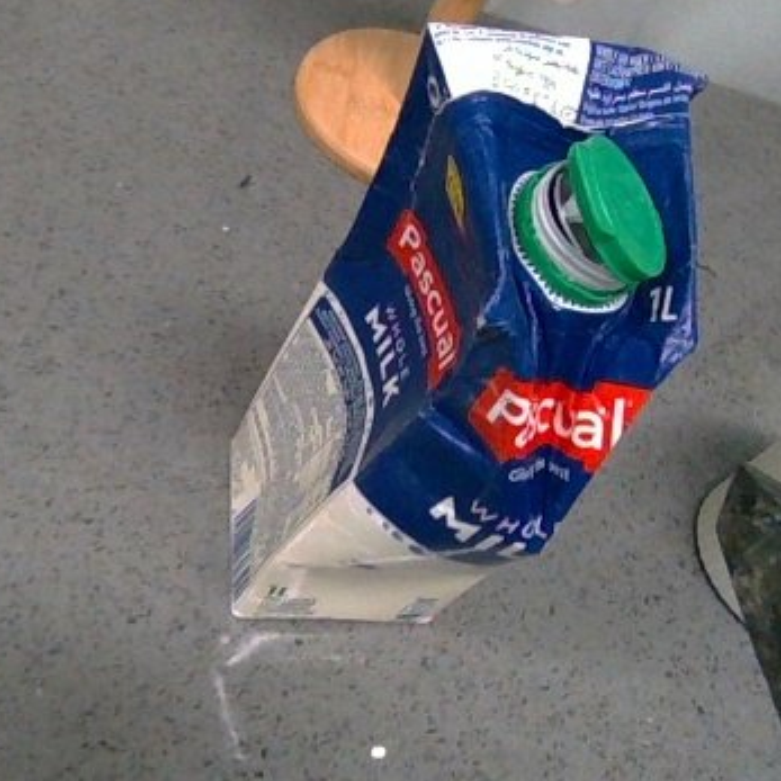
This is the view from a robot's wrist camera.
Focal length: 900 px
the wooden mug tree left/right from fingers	4.2 cm to the right.
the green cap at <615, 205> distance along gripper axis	8.0 cm.
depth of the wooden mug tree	49.1 cm.
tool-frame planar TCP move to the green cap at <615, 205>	5.8 cm to the right / 0.3 cm up.
